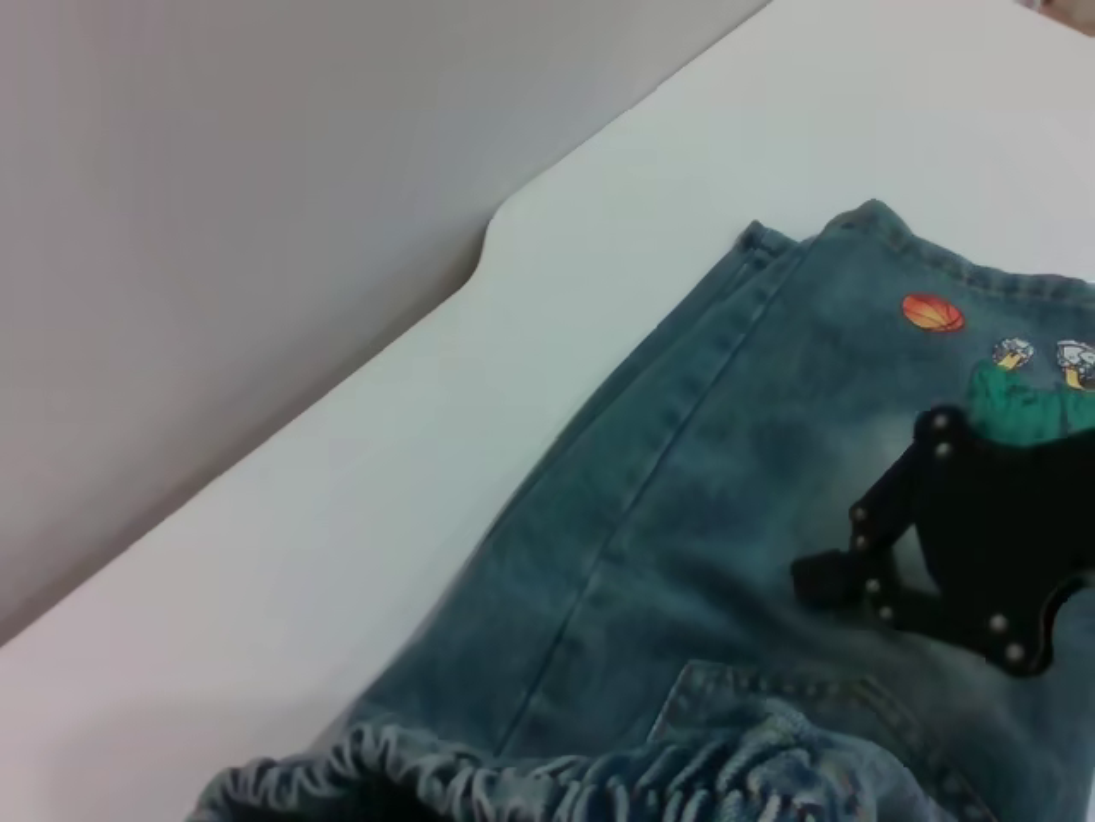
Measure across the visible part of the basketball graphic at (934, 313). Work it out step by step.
Actual size: about 2.7 cm
Edge pixels: (904, 313), (960, 313)
Size in the image = 960 - 904 = 56 px
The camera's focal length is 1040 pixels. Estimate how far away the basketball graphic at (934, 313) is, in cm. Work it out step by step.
Distance from the camera = focal length * actual size / size in the image = 1040 * 2.7 / 56 = 50.1 cm
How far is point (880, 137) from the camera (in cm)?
58.1
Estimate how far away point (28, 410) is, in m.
0.347
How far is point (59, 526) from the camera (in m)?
0.393
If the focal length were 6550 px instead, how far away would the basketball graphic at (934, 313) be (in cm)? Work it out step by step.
Distance from the camera = focal length * actual size / size in the image = 6550 * 2.7 / 56 = 315.8 cm
